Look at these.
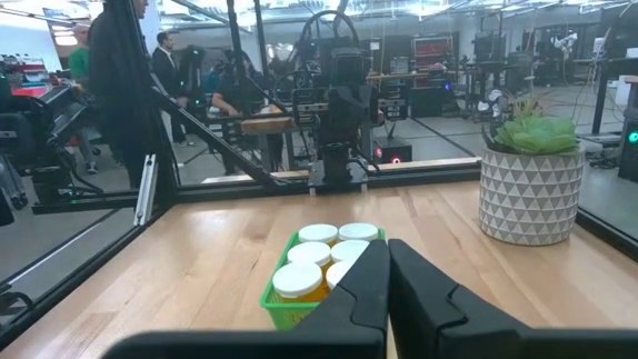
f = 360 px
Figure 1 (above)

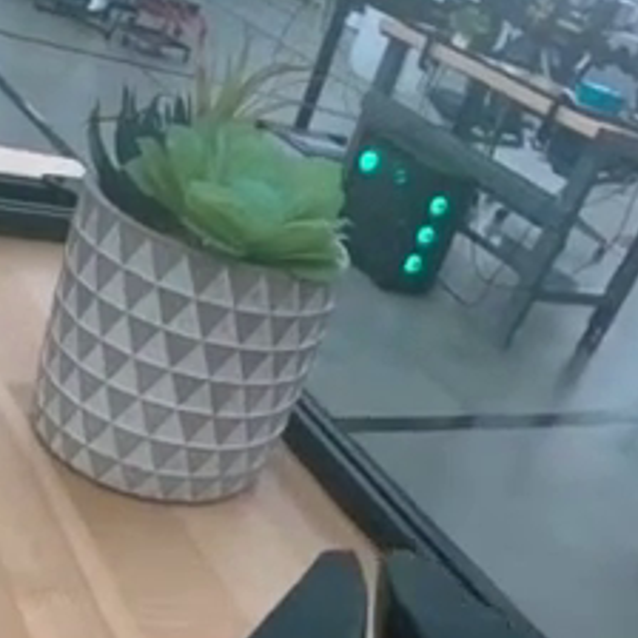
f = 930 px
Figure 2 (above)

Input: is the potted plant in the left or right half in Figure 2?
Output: left
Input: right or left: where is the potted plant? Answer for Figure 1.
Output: right
